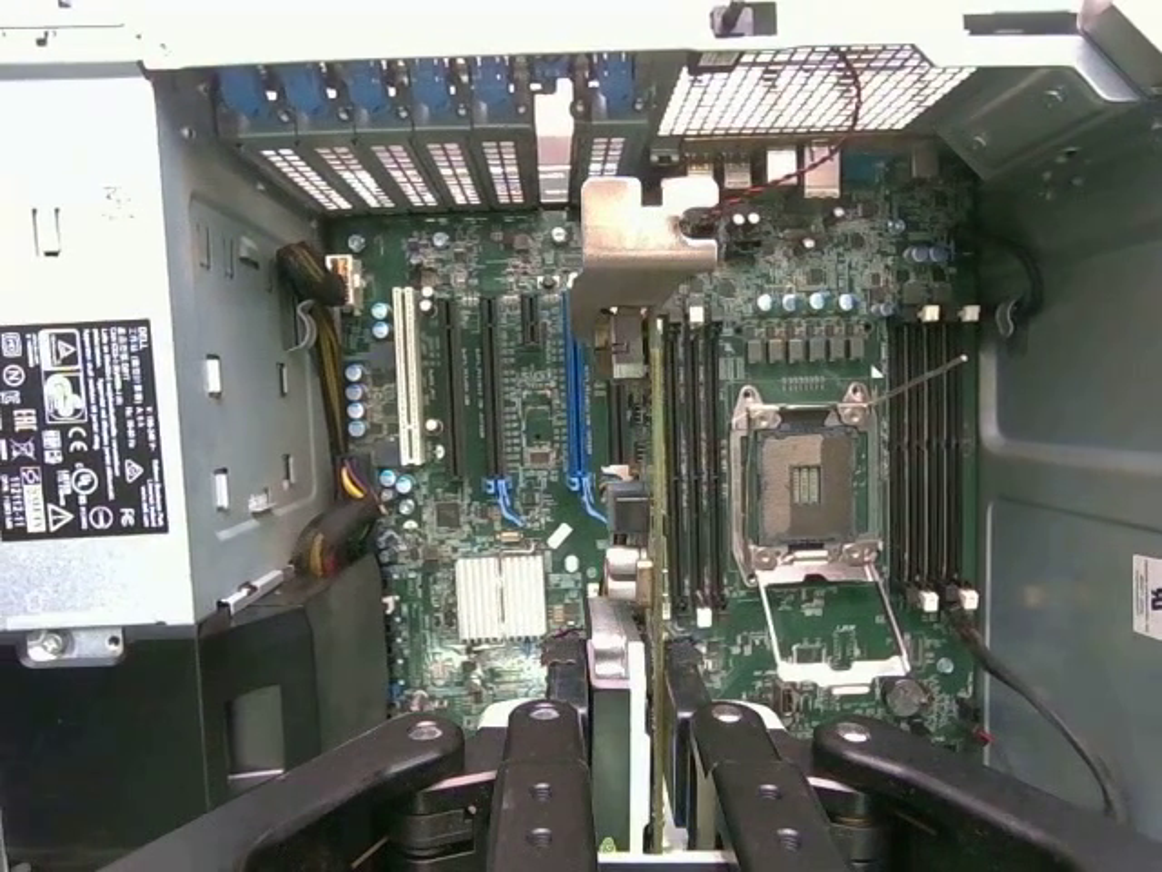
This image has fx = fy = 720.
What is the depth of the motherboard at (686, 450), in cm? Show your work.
Real span ≈ 31.2 cm
Endpoints: (360, 450), (974, 450)
Span in pixels = 974 - 360 = 614 px
Depth = focal length · real span / span in pixels = 720 · 31.2 / 614 = 36.6 cm
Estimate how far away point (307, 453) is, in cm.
32.4
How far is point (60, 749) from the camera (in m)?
0.216
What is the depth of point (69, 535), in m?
0.213
